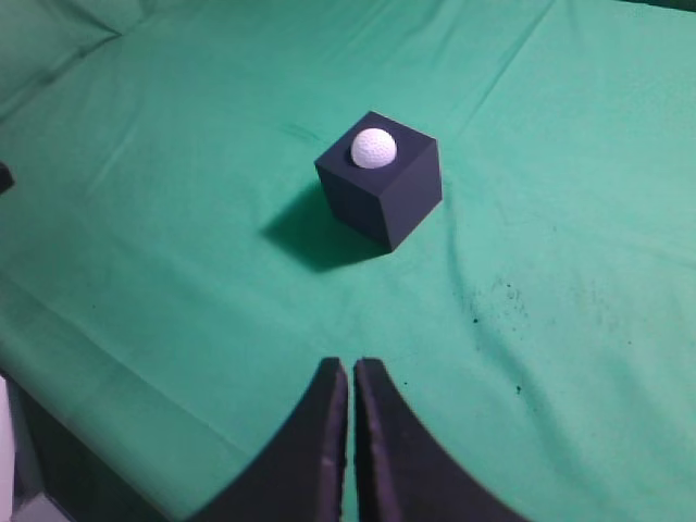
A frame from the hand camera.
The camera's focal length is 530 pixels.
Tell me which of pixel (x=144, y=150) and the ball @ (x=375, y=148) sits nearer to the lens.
ball @ (x=375, y=148)

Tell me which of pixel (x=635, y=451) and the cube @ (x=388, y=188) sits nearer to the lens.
pixel (x=635, y=451)

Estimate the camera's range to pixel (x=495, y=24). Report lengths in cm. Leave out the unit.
69.5

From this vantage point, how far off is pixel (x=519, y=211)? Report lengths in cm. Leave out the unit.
51.2

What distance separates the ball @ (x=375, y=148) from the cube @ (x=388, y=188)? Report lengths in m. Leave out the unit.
0.040

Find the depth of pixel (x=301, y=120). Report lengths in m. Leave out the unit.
0.662

